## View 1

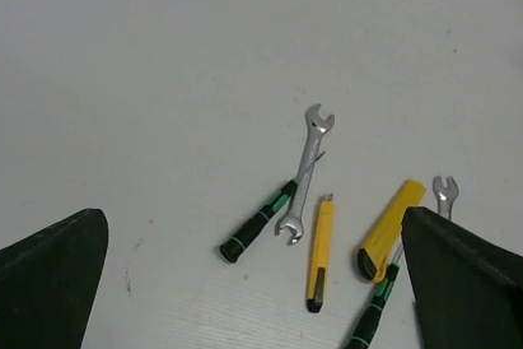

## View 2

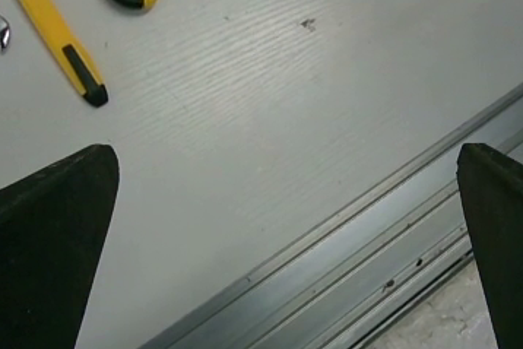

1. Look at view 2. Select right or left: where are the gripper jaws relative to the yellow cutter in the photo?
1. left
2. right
2.
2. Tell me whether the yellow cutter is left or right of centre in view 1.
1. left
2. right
2.
